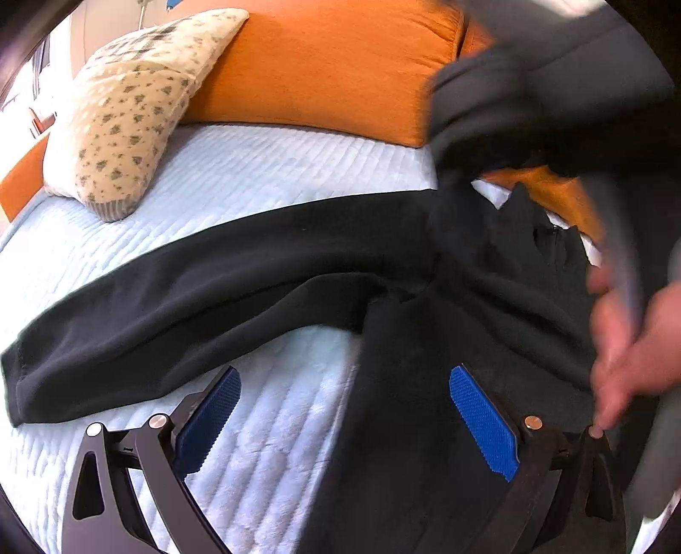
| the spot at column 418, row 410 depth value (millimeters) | 144 |
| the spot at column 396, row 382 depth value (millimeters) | 154 |
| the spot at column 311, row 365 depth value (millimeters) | 166 |
